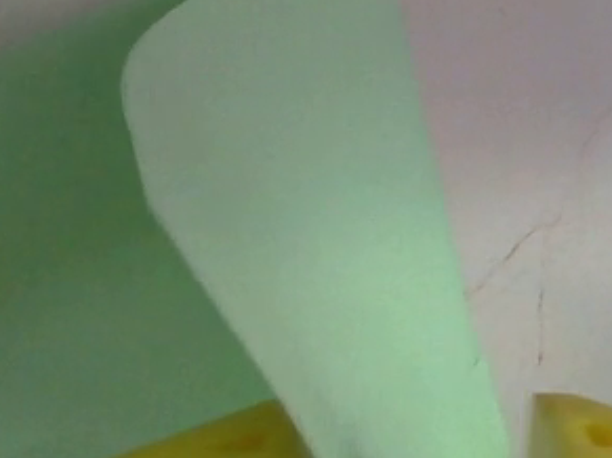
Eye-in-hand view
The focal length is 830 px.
Along the camera's viewing axis, point (146, 49) is 4.4 inches out.
Looking through the camera, point (198, 456) is about 3.2 inches away.
From the look of it, point (280, 414) is 3.5 inches from the camera.
Comparing point (123, 68) and point (535, 284), the smaller distance from the camera belongs to point (123, 68).
Looking at point (200, 76) and point (366, 213), what sits nearer the lens is point (200, 76).
From point (280, 414) to point (198, 456) it is 0.4 inches.
